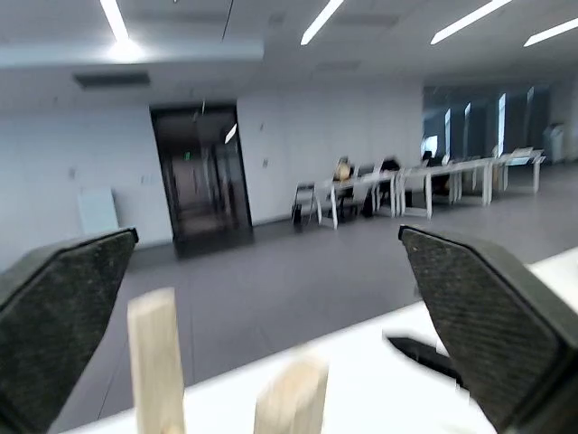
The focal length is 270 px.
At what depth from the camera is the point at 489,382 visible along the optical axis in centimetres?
6.8

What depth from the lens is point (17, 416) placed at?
61 mm

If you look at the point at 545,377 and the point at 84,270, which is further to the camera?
the point at 84,270

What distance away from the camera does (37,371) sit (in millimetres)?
66

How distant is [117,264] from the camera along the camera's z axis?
0.091 meters

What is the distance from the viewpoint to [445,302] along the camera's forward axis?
7.9 centimetres

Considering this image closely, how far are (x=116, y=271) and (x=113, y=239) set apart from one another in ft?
0.036

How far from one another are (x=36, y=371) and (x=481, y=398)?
4.41 inches

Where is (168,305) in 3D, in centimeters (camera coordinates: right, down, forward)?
(-9.4, 6.2, 21.8)

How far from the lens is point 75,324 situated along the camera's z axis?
74mm

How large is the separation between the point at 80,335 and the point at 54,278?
0.73 inches

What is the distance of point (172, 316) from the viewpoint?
220 millimetres

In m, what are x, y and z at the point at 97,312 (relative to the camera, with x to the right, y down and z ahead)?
(-0.056, 0.025, 0.081)

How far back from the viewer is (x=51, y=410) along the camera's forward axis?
70 millimetres

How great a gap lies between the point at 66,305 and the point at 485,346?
108 mm

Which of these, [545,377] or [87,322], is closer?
[545,377]

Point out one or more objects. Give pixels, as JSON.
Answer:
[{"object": "dark doorway", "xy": [200, 176]}]

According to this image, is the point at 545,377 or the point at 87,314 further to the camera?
the point at 87,314
